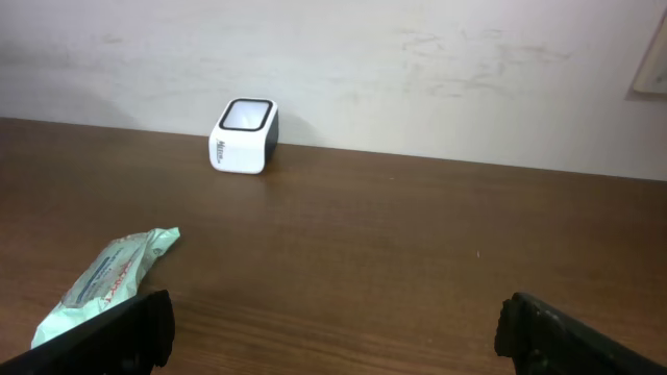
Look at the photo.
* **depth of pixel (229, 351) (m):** 0.27
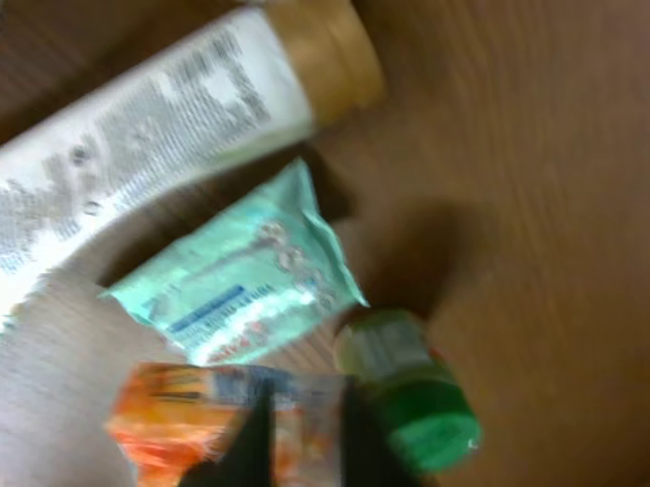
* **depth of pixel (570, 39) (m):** 0.21
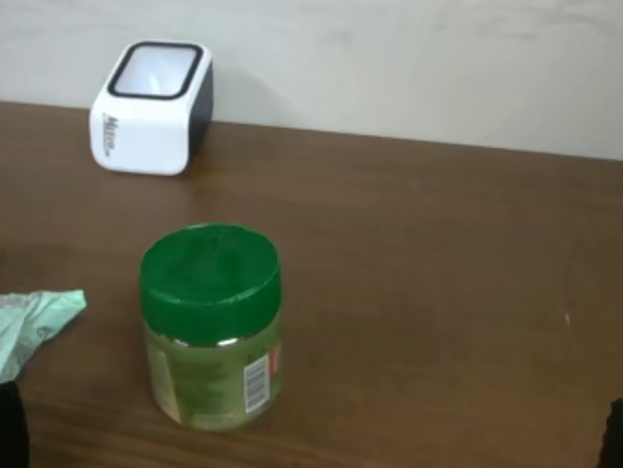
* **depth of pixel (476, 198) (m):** 0.52
